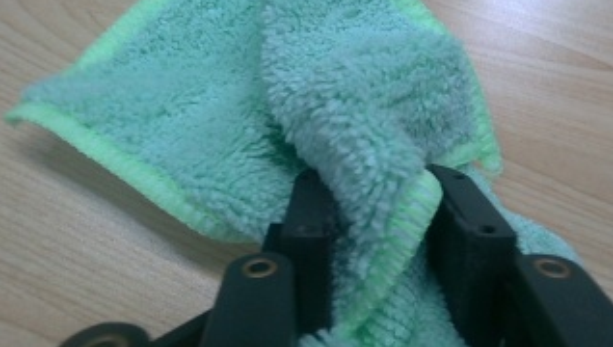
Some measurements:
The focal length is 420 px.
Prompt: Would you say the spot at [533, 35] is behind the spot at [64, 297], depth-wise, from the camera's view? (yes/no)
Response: Yes.

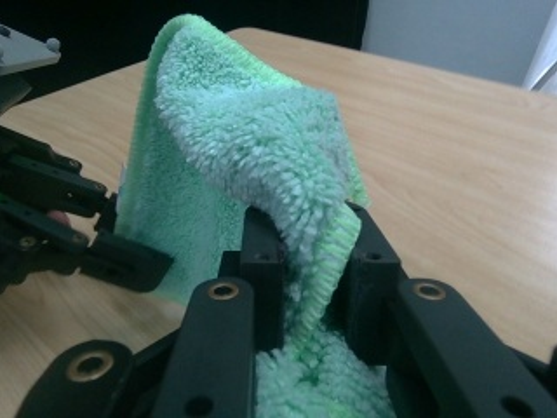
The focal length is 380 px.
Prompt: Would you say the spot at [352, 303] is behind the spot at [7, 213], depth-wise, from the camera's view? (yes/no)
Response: No.

